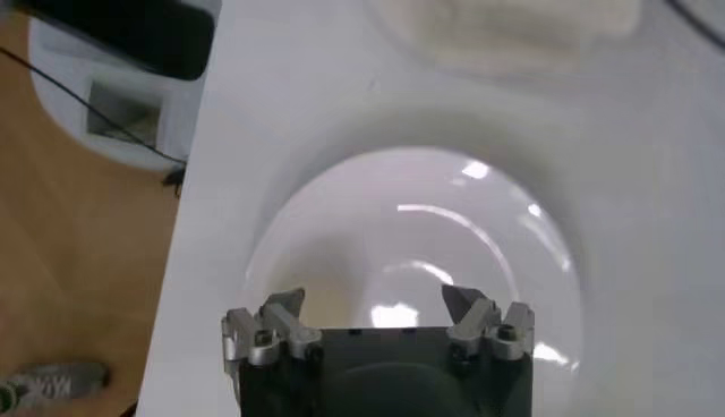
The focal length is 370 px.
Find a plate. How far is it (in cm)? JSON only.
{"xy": [418, 228], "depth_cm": 36.1}
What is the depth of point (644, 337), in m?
0.37
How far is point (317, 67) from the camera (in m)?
0.37
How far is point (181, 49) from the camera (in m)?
0.82
